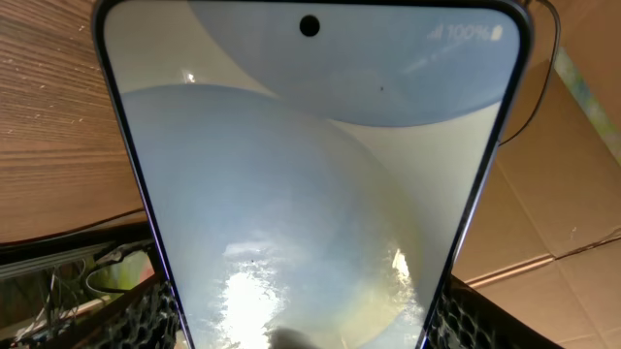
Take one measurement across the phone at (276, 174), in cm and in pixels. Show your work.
Real size ≈ 7.6 cm
Endpoints: (135, 174), (486, 174)
Apparent size = 486 - 135 = 351 px
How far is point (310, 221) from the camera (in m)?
0.074
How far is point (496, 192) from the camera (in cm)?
83.5
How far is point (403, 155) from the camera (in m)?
0.066
